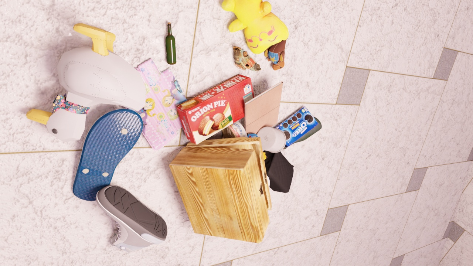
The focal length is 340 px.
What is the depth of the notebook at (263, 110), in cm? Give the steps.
Edge pixels: (281, 82), (246, 132)
Real span across the line of sight ≈ 19.7 cm
Span in the image = √((281 − 246)² + (132 − 82)²) = 61 px
Depth = focal length × real span / span in the image = 340 × 19.7 / 61 = 109.8 cm
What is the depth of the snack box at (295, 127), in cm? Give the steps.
Edge pixels: (284, 148), (320, 122)
Real span across the line of sight ≈ 15.9 cm
Span in the image = √((320 − 284)² + (148 − 122)²) = 44 px
Depth = focal length × real span / span in the image = 340 × 15.9 / 44 = 122.9 cm
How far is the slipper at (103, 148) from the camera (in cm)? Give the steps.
Edge pixels: (130, 109), (75, 196)
Real span across the line of sight ≈ 26.4 cm
Span in the image = √((130 − 75)² + (196 − 109)²) = 103 px
Depth = focal length × real span / span in the image = 340 × 26.4 / 103 = 87.1 cm
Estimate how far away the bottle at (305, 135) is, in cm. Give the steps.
Edge pixels: (285, 148), (317, 118)
Real span across the line of sight ≈ 16.1 cm
Span in the image = √((317 − 285)² + (148 − 118)²) = 44 px
Depth = focal length × real span / span in the image = 340 × 16.1 / 44 = 124.4 cm
